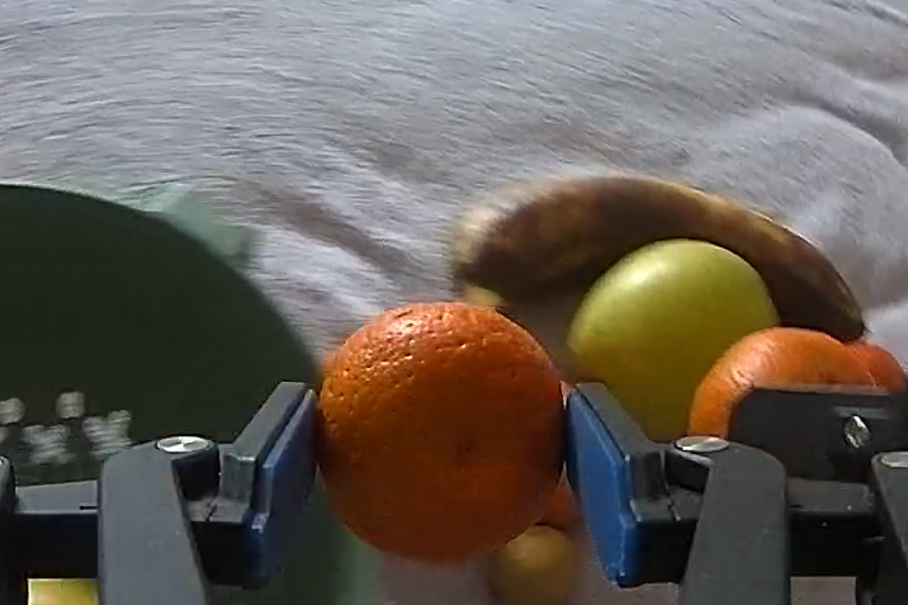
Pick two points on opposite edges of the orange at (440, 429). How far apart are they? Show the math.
True size ≈ 4.2 cm
Edges: (440, 303), (440, 561)
Apparent size = 561 − 303 = 258 px
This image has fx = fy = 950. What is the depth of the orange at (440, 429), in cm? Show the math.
Depth = focal length × true size / apparent size = 950 × 4.2 / 258 = 15.5 cm
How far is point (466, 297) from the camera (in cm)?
30.5
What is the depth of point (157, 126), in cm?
37.3
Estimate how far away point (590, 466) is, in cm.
12.7
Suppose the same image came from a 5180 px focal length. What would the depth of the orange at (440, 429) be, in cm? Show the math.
Depth = focal length × true size / apparent size = 5180 × 4.2 / 258 = 84.3 cm
